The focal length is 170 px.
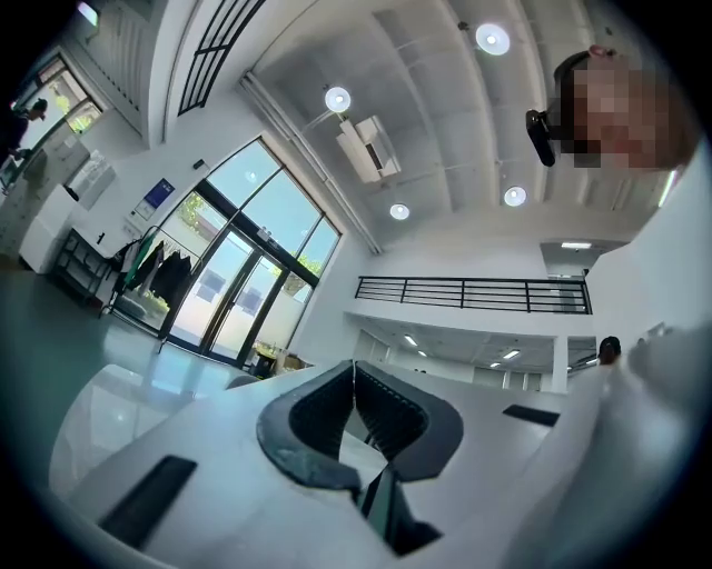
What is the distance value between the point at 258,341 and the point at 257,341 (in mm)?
25

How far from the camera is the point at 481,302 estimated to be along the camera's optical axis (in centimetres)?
325.0

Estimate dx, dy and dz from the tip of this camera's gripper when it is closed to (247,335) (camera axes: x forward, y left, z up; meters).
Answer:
(2.894, 2.154, -1.027)

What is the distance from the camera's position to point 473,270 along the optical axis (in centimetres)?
370.9

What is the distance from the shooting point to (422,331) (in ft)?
15.432

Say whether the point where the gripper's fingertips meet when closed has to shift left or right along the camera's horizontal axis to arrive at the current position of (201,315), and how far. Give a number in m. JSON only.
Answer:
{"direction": "left", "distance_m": 2.652}

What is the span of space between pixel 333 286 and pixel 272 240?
1.996 meters

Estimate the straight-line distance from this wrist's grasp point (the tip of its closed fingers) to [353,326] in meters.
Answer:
5.397

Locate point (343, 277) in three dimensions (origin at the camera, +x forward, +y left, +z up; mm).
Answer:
(4918, 305, 138)

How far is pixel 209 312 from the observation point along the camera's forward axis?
8.012ft

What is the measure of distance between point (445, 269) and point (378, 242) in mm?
2645

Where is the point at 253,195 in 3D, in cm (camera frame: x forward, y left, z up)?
(299.7, 210.4, 182.8)

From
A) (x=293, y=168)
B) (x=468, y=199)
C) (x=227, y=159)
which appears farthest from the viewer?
(x=468, y=199)

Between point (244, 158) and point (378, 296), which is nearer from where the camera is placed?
point (244, 158)

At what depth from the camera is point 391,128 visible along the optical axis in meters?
3.289

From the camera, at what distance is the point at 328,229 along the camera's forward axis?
487.4 centimetres

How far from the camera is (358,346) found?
223.53 inches

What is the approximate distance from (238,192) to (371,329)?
579.4cm

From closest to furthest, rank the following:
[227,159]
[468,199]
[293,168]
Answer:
1. [227,159]
2. [293,168]
3. [468,199]

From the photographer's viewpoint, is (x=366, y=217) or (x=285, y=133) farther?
(x=366, y=217)

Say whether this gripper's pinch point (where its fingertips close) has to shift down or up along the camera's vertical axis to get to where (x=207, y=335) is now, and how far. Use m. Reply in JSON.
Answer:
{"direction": "down", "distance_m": 0.897}

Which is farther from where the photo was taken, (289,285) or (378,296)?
(378,296)

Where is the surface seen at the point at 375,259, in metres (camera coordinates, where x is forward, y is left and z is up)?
(5.714, -0.751, 0.775)

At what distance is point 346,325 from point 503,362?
6.162 metres

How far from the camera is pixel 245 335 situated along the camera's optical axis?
2.962 metres

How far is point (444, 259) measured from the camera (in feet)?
14.190

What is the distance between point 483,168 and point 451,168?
88.9cm
